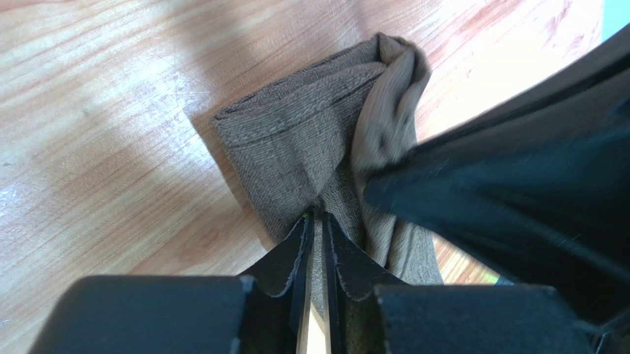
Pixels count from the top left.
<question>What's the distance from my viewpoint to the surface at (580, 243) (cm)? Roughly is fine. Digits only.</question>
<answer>8</answer>
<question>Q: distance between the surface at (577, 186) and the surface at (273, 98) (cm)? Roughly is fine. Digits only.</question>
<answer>10</answer>
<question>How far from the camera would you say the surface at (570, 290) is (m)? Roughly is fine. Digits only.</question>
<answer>0.09</answer>
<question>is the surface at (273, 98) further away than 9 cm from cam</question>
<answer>yes</answer>
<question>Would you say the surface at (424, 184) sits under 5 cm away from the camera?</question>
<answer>no</answer>
